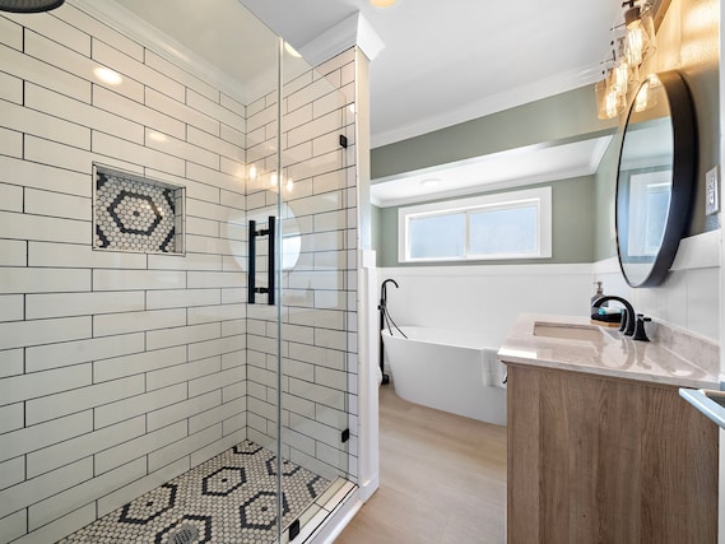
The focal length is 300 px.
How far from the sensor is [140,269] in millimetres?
1561

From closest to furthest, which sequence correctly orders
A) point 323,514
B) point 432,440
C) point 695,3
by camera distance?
point 695,3, point 323,514, point 432,440

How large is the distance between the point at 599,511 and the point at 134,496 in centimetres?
203

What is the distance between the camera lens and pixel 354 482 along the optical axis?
1.53 metres

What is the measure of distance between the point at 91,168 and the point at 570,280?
363cm

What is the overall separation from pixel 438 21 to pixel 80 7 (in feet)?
5.38

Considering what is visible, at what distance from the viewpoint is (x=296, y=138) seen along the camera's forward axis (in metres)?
1.68

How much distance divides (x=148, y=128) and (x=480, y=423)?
116 inches

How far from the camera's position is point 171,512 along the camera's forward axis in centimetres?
144

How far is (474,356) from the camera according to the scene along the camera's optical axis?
91.9 inches

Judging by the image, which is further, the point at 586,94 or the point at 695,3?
the point at 586,94

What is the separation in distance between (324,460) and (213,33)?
7.82 ft

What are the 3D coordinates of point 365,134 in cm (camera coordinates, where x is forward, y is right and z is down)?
(162, 1, -75)

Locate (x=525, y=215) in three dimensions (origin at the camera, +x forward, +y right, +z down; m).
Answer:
(3.14, 1.70, -0.58)

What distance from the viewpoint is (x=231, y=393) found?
6.51 feet

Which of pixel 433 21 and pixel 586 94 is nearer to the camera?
pixel 433 21

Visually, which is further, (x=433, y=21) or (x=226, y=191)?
(x=226, y=191)

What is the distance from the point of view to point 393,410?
2.52m

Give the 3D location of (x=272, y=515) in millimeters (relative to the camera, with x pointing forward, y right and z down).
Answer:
(1442, -447, 1196)

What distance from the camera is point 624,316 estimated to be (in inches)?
55.8

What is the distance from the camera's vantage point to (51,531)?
4.06 ft

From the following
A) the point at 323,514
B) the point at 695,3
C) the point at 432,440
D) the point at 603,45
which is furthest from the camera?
the point at 432,440

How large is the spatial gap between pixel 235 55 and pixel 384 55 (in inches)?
34.3
